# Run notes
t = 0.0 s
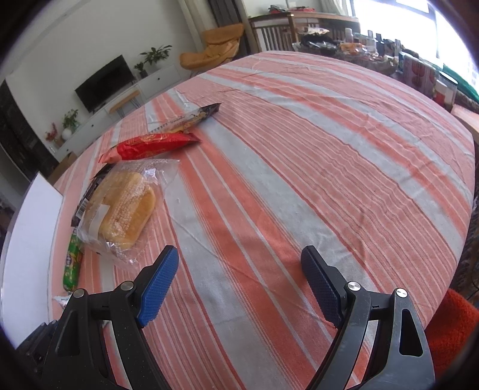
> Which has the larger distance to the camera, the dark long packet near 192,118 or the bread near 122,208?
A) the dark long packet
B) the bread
A
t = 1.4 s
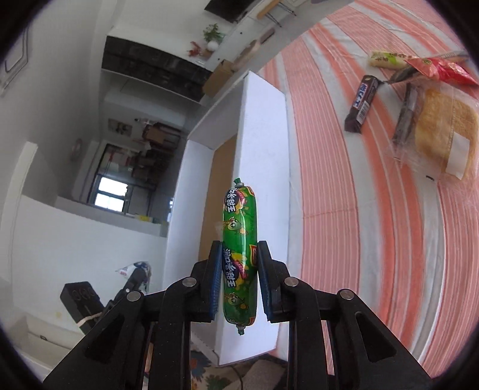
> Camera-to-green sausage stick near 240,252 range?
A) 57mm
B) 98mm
B
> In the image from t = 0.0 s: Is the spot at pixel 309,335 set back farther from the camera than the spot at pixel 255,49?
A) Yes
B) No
B
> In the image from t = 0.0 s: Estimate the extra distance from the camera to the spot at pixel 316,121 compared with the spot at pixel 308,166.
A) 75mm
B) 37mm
B
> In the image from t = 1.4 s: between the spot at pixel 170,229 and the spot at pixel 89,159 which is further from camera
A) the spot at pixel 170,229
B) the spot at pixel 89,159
B
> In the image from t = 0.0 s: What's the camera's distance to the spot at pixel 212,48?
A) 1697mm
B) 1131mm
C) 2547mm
A
